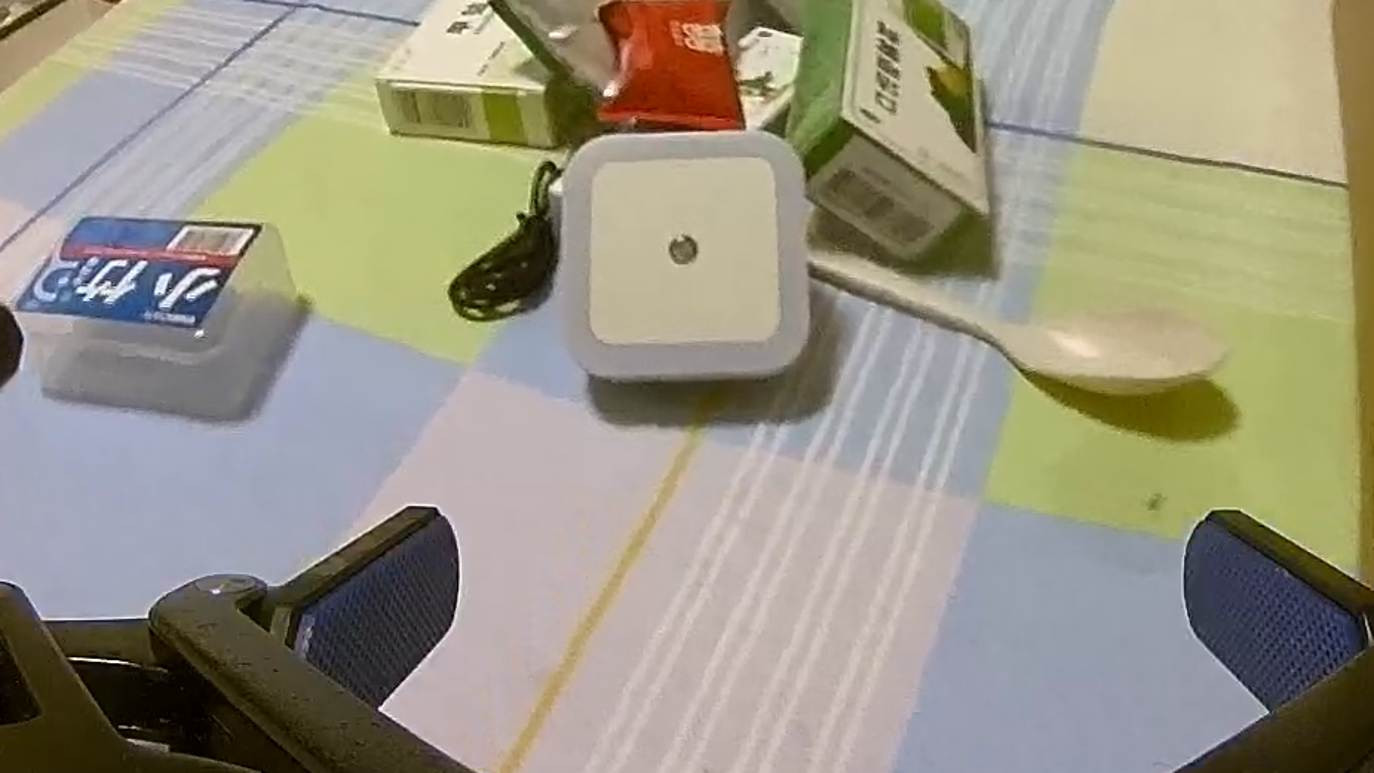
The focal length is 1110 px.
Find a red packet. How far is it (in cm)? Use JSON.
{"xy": [668, 63], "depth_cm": 34.9}
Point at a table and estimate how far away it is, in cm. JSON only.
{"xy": [675, 561], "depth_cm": 25.4}
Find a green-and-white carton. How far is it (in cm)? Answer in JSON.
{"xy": [893, 114], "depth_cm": 32.1}
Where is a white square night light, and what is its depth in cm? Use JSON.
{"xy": [684, 255], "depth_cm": 28.4}
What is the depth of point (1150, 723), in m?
0.218
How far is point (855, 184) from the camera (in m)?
0.318
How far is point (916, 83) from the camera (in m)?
0.344
